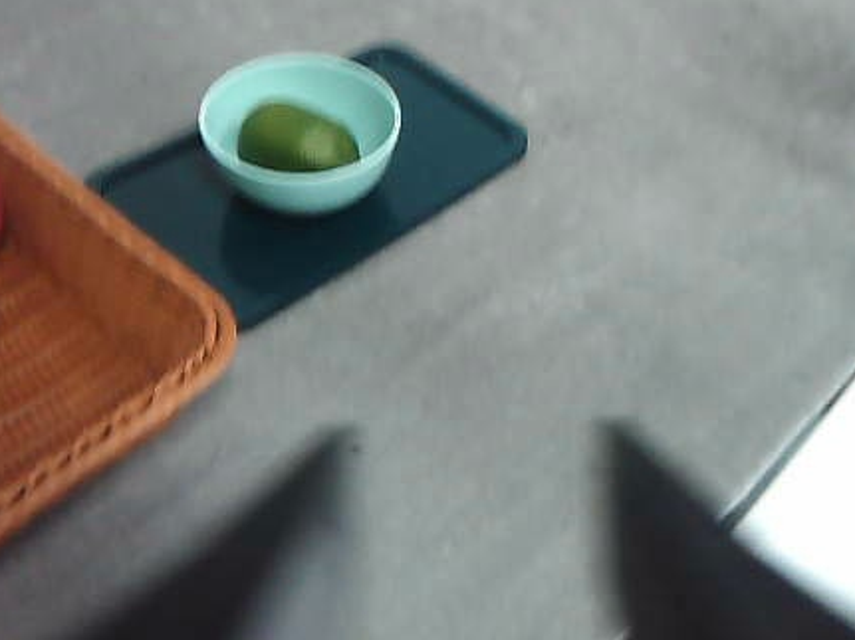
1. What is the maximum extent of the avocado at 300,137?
71 mm.
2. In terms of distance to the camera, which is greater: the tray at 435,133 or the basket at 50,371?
The tray.
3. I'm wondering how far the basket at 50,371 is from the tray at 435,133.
292 mm.
